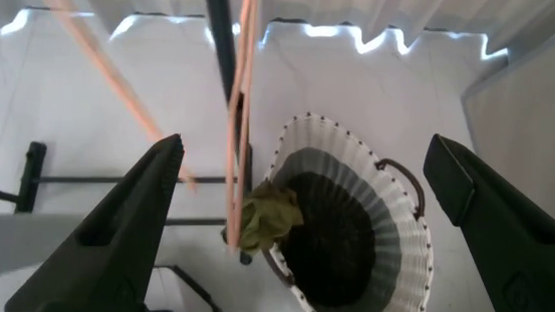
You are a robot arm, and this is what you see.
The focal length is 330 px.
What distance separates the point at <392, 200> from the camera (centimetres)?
76.4
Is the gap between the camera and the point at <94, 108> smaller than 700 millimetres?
no
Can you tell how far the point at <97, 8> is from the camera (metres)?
1.162
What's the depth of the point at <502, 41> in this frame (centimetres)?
133.2
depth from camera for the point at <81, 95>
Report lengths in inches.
47.2
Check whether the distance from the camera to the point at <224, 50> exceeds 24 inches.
no
